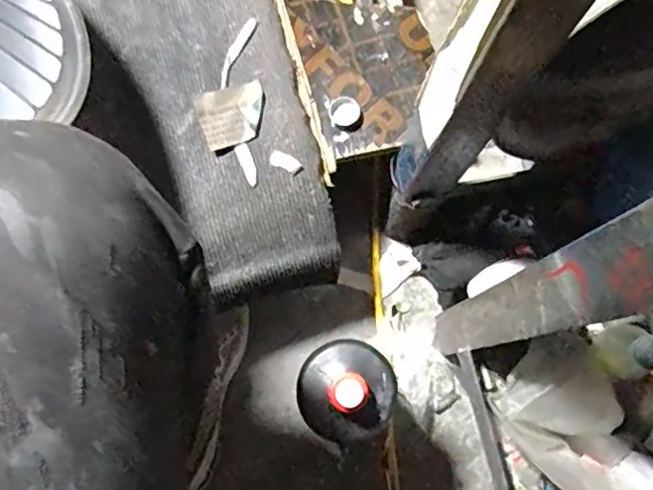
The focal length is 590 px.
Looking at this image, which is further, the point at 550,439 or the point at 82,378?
the point at 550,439

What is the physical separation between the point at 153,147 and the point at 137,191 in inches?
13.86

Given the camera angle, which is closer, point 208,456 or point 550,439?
point 550,439

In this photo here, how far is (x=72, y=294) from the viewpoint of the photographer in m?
0.215

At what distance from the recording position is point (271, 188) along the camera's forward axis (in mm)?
559

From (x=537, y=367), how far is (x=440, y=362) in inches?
6.37

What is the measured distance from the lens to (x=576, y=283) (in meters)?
0.338

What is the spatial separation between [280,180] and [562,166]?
30.5 cm

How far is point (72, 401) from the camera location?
0.216 meters

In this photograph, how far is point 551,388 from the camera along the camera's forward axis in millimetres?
518

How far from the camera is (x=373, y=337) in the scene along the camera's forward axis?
0.697 metres

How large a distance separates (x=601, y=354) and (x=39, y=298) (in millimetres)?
542

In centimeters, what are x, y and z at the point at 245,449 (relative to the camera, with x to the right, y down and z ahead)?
(-9.5, 24.0, 69.4)

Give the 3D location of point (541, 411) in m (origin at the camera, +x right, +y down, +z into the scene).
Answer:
(0.191, 0.148, 0.525)

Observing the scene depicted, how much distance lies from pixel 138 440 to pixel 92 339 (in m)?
0.051

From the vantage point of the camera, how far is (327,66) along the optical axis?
0.605 meters

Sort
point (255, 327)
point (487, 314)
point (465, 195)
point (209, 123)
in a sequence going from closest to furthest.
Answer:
point (487, 314) → point (209, 123) → point (465, 195) → point (255, 327)

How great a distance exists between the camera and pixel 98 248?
8.94 inches

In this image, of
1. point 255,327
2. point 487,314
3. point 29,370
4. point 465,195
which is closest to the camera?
point 29,370

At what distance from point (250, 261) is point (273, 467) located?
272 mm

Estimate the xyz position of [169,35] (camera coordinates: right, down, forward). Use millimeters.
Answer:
(-156, -208, 588)

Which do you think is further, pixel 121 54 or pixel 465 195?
pixel 465 195

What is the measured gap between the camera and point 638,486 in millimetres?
555
